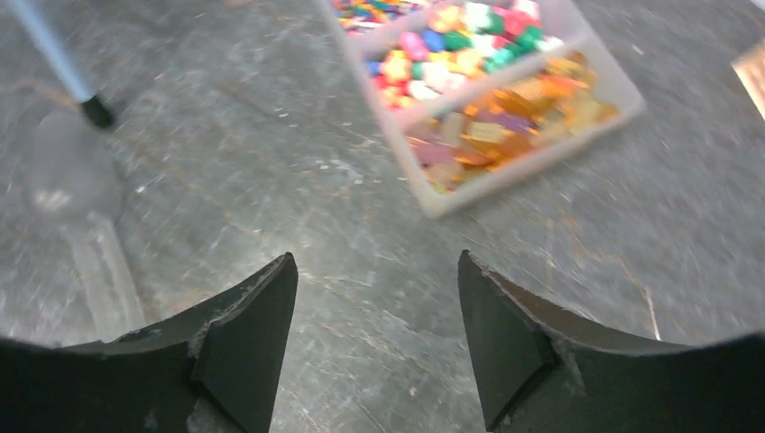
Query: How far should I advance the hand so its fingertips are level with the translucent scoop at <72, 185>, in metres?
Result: Still 0.141 m.
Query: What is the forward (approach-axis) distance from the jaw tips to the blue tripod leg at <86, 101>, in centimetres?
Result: 18.6 cm along the approach axis.
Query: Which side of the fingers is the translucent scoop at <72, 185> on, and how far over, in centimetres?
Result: I'd say 25.3 cm to the left.
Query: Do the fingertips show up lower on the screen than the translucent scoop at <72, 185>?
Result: Yes.
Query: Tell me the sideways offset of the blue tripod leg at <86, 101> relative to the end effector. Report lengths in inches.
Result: 9.2 in to the left, roughly.
